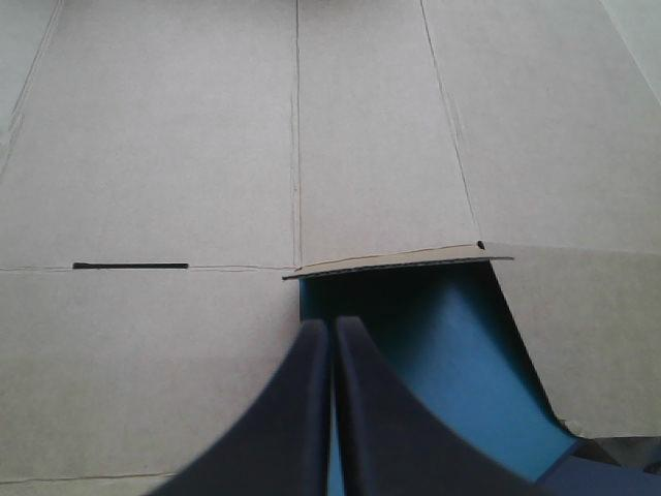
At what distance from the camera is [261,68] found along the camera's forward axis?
1.195ft

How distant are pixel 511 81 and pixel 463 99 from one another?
4.8 centimetres

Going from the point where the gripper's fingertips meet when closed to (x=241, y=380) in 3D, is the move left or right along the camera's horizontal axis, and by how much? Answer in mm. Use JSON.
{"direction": "left", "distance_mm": 42}

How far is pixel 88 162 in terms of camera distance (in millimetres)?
305

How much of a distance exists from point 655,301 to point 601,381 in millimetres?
67

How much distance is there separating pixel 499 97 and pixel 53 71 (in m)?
0.31

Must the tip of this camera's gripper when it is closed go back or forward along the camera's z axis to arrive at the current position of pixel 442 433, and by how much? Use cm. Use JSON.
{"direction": "back", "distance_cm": 4.8}

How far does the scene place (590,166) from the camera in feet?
1.16

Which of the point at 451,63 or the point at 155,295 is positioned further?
the point at 451,63

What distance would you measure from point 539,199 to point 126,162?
0.853ft

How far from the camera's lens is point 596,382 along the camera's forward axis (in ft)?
0.89

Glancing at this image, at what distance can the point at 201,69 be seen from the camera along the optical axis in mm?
356

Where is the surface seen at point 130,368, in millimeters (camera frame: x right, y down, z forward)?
(-92, 69, 242)

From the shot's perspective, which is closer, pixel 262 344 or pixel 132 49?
pixel 262 344

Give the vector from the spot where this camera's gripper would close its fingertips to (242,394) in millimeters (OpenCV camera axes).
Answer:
(-42, 50, 125)

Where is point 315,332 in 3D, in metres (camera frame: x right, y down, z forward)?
(-0.002, 0.023, 0.107)

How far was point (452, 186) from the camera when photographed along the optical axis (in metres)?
0.33

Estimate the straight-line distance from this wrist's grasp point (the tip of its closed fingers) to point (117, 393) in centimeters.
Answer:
15.8

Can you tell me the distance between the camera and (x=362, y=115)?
0.35 m

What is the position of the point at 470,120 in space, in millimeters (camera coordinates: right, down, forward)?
(102, -73, 364)

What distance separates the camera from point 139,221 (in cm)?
28.4

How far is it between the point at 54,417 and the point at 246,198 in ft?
0.47

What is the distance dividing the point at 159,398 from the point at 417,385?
0.411 feet

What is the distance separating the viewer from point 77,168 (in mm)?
301

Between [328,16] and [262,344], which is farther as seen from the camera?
[328,16]
